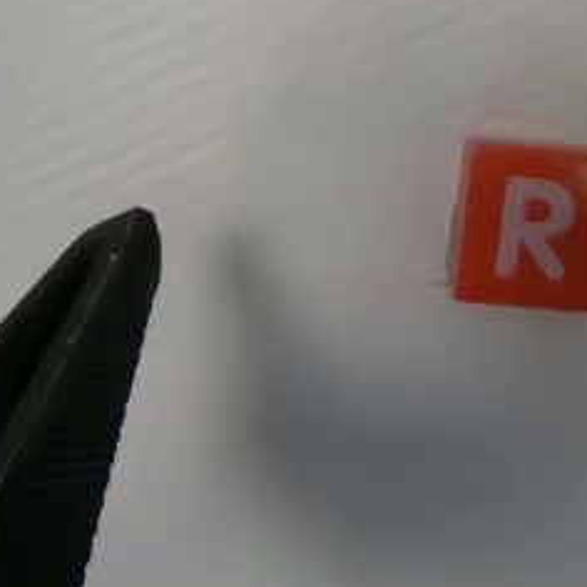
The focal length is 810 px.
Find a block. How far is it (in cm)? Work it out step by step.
Location: (545, 195)
Edge pixels: (535, 306), (551, 145)
Apparent size = √((551 - 535)² + (306 - 145)²) = 162 px
Real size ≈ 2.8 cm
Distance from the camera = focal length · real size / apparent size = 810 · 2.8 / 162 = 14.0 cm
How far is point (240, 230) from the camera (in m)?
0.157
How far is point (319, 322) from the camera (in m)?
0.162
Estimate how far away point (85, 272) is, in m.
0.105
